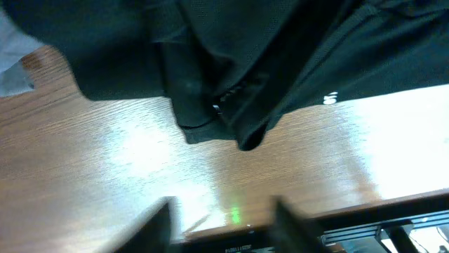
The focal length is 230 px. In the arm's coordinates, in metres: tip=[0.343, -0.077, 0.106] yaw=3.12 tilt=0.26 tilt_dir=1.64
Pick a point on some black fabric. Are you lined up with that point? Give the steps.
Black fabric: at (248, 60)
Where the gripper would land: (222, 96)
Gap right in the image ≈ 0.016 m
Gap up in the image ≈ 0.028 m
Image right, in the arm's axes = (cos(yaw), sin(yaw)) = (cos(3.12), sin(3.12)) = (-1.000, 0.022)
Image up, in the arm's axes = (-sin(yaw), cos(yaw)) = (-0.022, -1.000)
Move = gap right * image right + gap up * image up = 0.016 * (-1.000, 0.022) + 0.028 * (-0.022, -1.000) = (-0.017, -0.028) m
New position = tip + move = (0.343, -0.077) + (-0.017, -0.028) = (0.326, -0.105) m
Distance to move = sqrt((-0.017)^2 + (-0.028)^2) = 0.033 m
Lined up (within 0.02 m)? 0.033 >= 0.02, so no
